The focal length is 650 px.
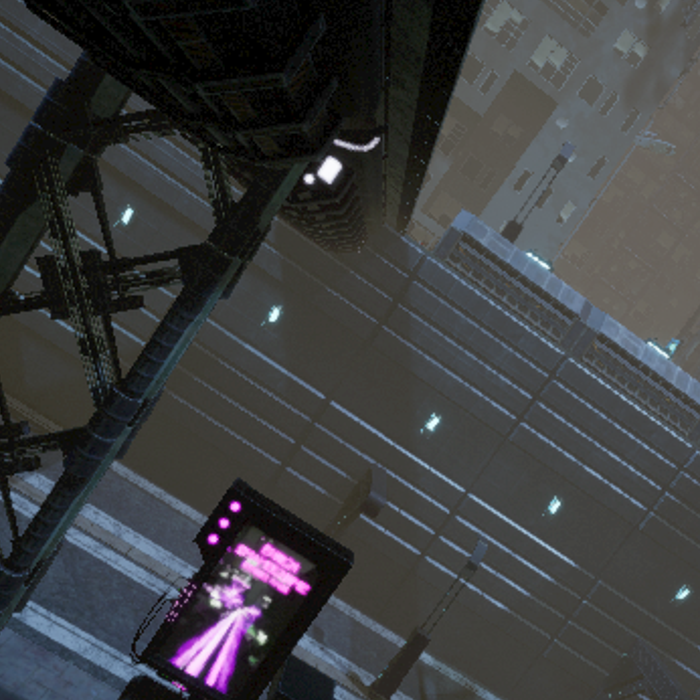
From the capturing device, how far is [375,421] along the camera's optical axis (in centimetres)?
2282

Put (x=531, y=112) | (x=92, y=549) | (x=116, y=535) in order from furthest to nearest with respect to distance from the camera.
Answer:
1. (x=531, y=112)
2. (x=116, y=535)
3. (x=92, y=549)

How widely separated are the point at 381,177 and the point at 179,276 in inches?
195

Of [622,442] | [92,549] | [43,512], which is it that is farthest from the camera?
[622,442]

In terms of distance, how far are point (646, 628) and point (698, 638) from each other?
7.51ft

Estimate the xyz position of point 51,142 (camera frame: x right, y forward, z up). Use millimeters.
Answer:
(-3719, 9008, 2591)

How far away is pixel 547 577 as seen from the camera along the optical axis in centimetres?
2266

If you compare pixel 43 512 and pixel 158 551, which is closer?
pixel 43 512

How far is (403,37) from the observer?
703cm

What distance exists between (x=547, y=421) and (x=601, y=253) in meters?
42.8

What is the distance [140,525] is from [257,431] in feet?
15.8

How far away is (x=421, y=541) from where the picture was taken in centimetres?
2279

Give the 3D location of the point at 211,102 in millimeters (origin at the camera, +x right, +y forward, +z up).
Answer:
(-1150, 5981, 2116)

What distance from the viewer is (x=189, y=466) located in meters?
23.3

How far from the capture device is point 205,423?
2292 cm

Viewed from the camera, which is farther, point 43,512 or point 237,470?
point 237,470

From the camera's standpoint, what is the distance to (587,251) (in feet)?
192

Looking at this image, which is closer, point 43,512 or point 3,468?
point 43,512

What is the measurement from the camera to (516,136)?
131ft

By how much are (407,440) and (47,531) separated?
1476cm

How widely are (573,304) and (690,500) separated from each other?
845cm

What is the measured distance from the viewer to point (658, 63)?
34.8 meters

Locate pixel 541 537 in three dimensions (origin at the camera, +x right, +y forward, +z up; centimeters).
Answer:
(718, 2297, -700)
